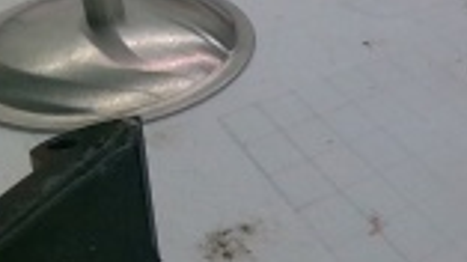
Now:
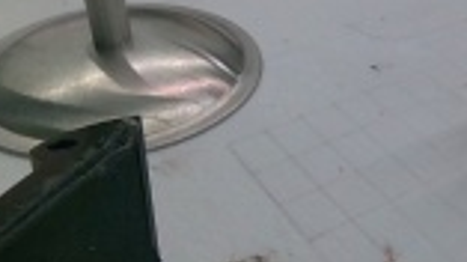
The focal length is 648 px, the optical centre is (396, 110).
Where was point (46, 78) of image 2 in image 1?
[38, 54]
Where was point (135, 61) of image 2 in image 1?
[128, 37]
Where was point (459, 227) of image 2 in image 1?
[446, 198]
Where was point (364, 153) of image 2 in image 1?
[354, 126]
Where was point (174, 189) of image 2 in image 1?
[163, 160]
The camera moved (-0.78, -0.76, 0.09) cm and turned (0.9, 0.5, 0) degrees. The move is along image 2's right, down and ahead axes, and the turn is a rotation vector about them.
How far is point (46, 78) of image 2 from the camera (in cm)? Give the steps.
Match in image 1: (38, 54)
Lens distortion: small
Without the rotation = (38, 54) rotated by (-0.9, -0.5, 0) degrees = (31, 64)
Disparity in x = 31 − 46 = -15 px
Pixels from centre = 31 − 396 = -365 px
Depth = (focal length × move right − pixels from centre × move ahead) / disparity = (648 × (-0.78) − (-365) × 0.09) / (-15) = (-505.44 − (-32.85)) / (-15) = -472.59 / (-15) = 31.5 cm
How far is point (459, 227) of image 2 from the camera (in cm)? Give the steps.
Match in image 1: (446, 198)
Lens distortion: small
Without the rotation = (446, 198) rotated by (-0.9, -0.5, 0) degrees = (440, 208)
Disparity in x = 440 − 459 = -19 px
Pixels from centre = 440 − 396 = 44 px
Depth = (focal length × move right − pixels from centre × move ahead) / disparity = (648 × (-0.78) − 44 × 0.09) / (-19) = (-505.44 − 3.96) / (-19) = -509.4 / (-19) = 26.8 cm
